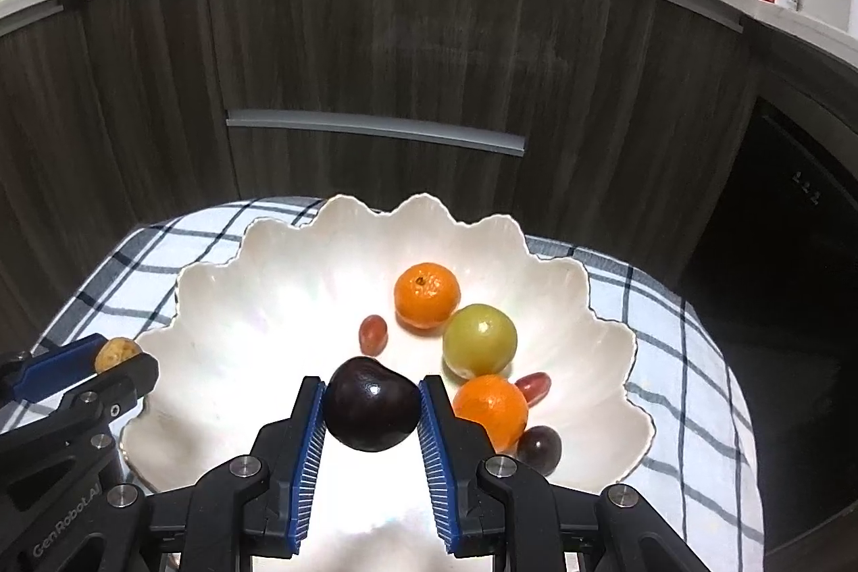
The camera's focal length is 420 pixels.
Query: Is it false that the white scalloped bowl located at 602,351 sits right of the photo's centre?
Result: No.
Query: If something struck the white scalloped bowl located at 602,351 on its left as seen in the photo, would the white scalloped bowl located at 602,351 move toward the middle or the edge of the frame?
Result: The edge.
